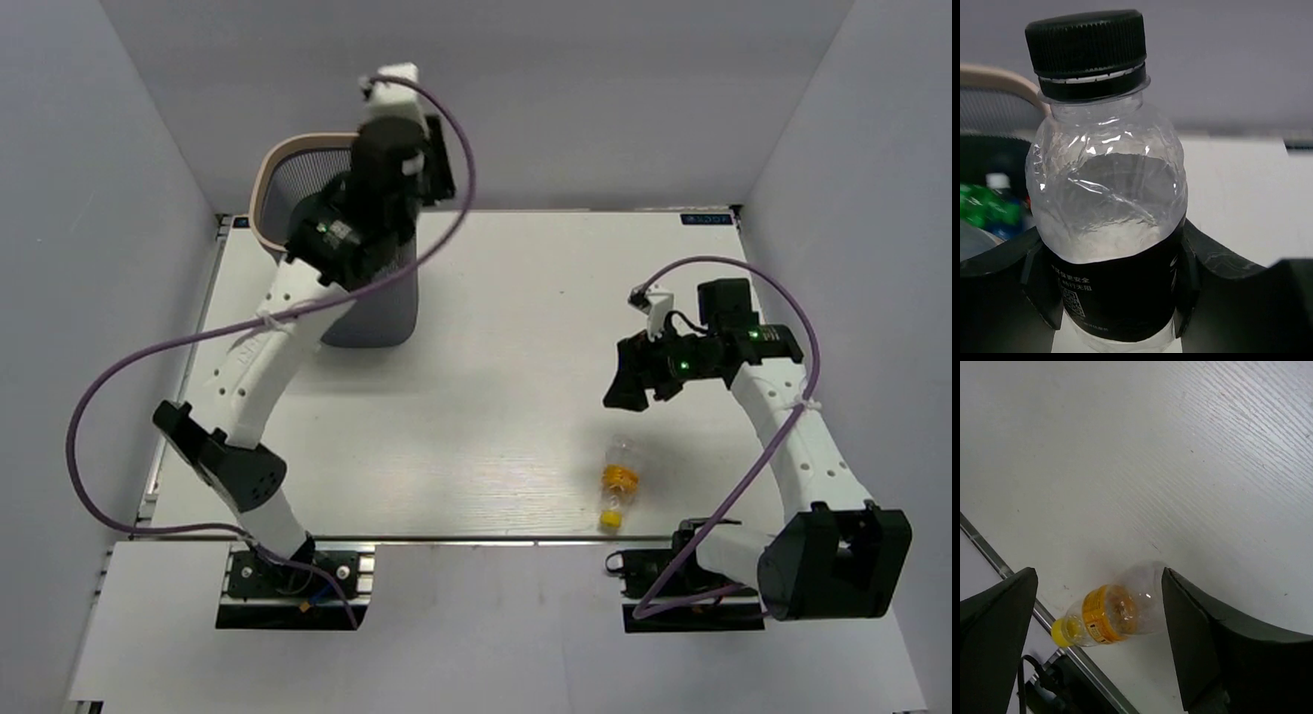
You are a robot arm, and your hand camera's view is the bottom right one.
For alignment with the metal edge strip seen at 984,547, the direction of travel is left.
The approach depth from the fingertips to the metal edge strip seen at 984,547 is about 6 inches.
